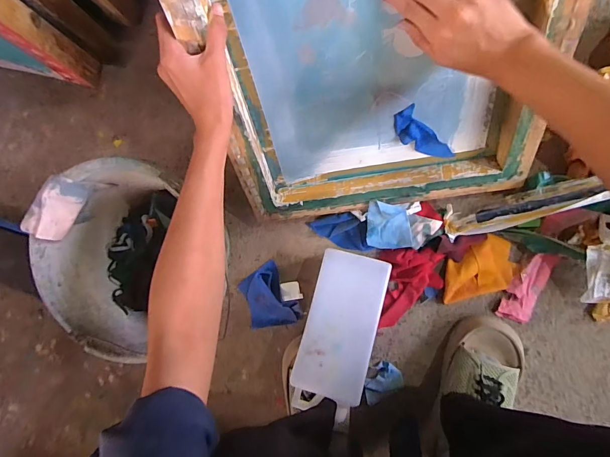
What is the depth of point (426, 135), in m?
0.470
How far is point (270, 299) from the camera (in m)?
0.554
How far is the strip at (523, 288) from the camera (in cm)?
53.2
